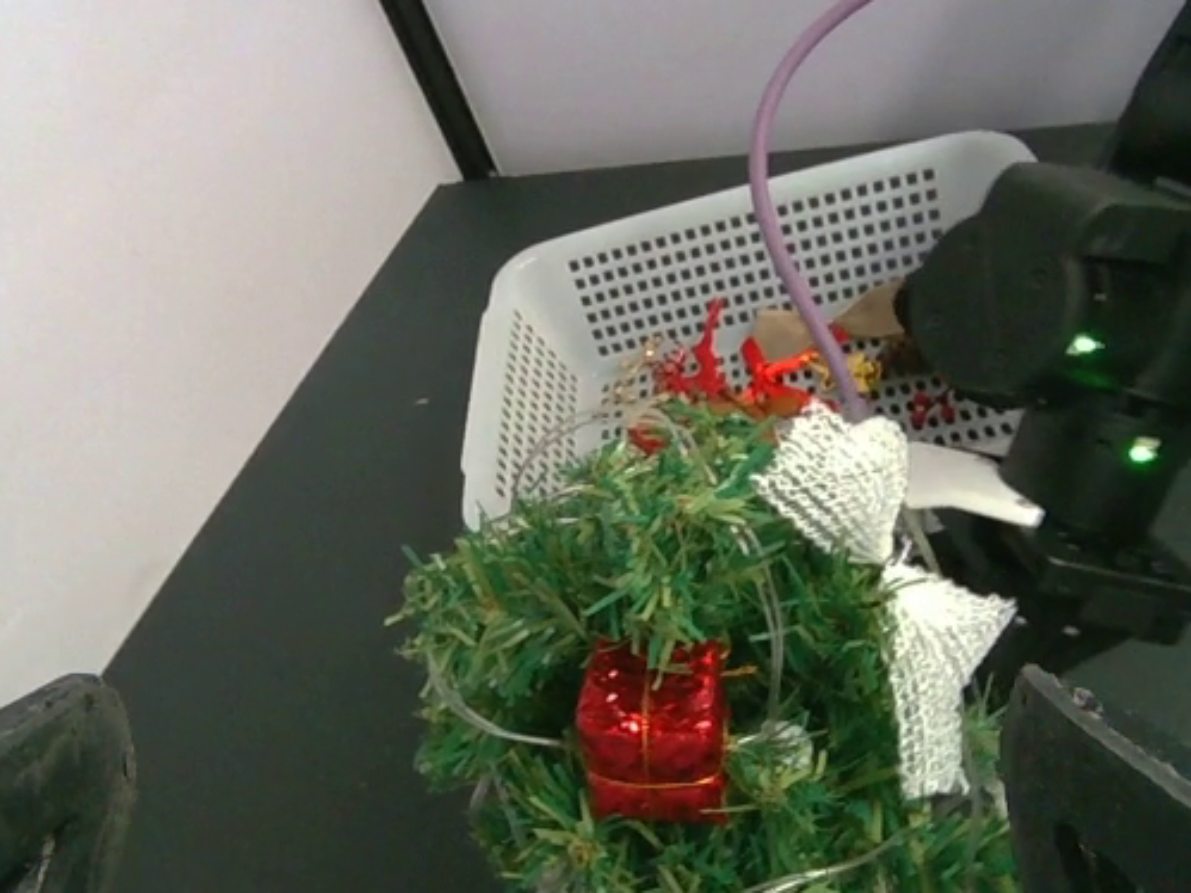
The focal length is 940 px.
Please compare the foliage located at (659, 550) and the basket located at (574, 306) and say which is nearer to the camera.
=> The foliage
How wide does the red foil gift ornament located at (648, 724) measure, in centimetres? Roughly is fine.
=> 4 centimetres
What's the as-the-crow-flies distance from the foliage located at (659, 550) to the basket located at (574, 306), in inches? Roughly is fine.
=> 18 inches
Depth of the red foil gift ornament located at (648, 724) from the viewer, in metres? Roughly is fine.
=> 0.23 metres
